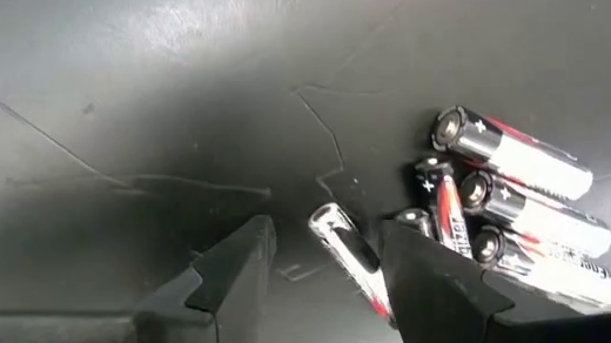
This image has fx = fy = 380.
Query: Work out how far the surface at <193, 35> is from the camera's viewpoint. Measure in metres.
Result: Estimated at 0.092 metres.
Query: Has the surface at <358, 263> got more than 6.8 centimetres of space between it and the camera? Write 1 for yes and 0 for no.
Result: 1
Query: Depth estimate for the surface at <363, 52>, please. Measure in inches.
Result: Maybe 4.1 inches.
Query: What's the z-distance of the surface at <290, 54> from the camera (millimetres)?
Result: Maybe 98 millimetres.
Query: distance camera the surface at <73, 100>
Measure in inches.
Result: Looks like 3.5 inches.
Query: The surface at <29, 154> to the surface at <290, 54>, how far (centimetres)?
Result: Just about 6.9 centimetres.
